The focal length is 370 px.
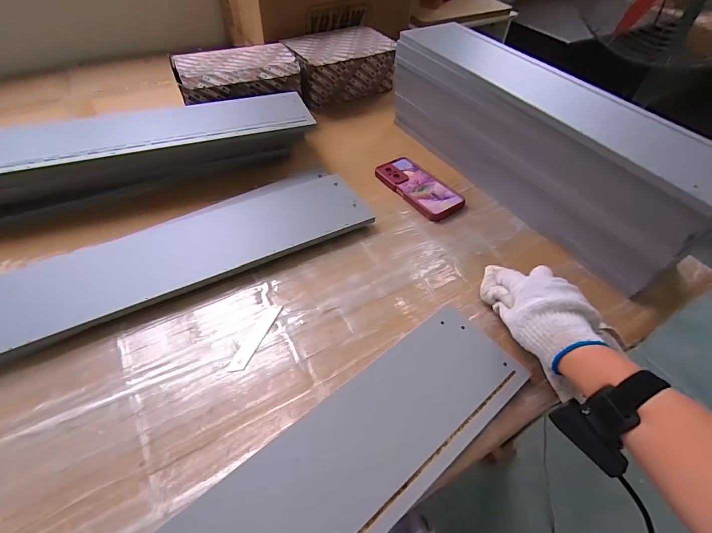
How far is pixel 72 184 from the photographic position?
664 mm

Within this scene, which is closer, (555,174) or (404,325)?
(404,325)

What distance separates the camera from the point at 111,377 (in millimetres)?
414

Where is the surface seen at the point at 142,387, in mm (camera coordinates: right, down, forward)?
(-238, 135, 408)

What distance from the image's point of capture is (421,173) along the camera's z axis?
69.2 centimetres

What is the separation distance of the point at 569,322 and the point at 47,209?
82.1cm

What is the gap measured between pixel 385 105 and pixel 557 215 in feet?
1.68

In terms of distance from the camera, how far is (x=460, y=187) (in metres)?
0.68

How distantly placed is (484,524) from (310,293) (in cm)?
89.7

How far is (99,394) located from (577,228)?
658 millimetres

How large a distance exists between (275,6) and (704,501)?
3.436ft

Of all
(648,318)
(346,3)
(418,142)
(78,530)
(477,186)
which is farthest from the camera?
(346,3)

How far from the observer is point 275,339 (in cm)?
45.4

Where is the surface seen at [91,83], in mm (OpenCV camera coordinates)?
(-656, -452, 907)

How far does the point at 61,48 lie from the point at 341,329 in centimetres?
134.0

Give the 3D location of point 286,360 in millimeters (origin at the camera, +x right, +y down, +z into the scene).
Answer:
(-82, 112, 434)

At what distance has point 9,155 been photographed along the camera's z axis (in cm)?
60.2

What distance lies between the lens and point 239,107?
74.2 cm

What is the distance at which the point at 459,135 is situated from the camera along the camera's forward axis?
0.68m

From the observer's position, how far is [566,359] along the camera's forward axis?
360 millimetres

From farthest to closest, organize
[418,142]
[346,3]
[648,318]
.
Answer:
[346,3]
[418,142]
[648,318]

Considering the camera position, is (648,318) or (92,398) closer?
(92,398)

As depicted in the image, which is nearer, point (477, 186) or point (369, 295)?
point (369, 295)
